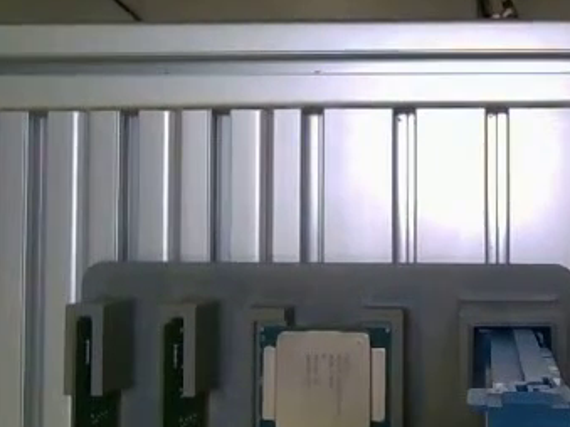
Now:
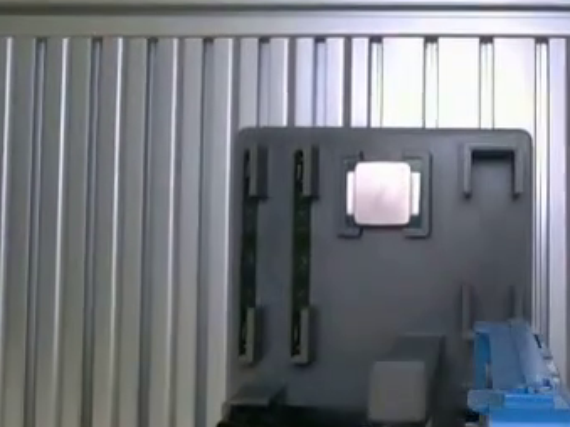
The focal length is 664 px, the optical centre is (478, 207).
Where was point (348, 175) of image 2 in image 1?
[266, 354]
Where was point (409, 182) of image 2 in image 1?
[369, 365]
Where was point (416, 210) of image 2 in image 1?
[380, 415]
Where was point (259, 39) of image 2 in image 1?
[124, 111]
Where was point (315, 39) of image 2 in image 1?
[213, 112]
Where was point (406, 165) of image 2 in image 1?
[363, 335]
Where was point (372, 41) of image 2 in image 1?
[307, 113]
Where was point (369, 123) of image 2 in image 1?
[303, 251]
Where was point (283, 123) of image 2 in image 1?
[161, 251]
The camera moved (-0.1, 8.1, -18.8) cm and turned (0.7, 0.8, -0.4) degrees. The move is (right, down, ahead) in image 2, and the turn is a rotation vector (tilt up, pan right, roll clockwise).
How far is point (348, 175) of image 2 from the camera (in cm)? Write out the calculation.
Match in image 1: (266, 354)
Lens distortion: small
With the camera's turn undone = (266, 354) rotated by (-0.7, -0.8, 0.4) degrees = (254, 362)
Shift in y = 362 - 175 = 187 px
Pixels from centre = 362 - 207 = 155 px
Depth = (focal length · move down - pixels from centre · move ahead) / shift = (664 · 8.1 - 155 · (-18.8)) / 187 = (5378.4 - (-2914)) / 187 = 8292.4 / 187 = 44.3 cm
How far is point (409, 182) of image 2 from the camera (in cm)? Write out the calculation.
Match in image 1: (369, 365)
Lens distortion: small
With the camera's turn undone = (369, 365) rotated by (-0.7, -0.8, 0.4) degrees = (358, 373)
Shift in y = 373 - 182 = 191 px
Pixels from centre = 373 - 207 = 166 px
Depth = (focal length · move down - pixels from centre · move ahead) / shift = (664 · 8.1 - 166 · (-18.8)) / 191 = (5378.4 - (-3120.8)) / 191 = 8499.2 / 191 = 44.5 cm
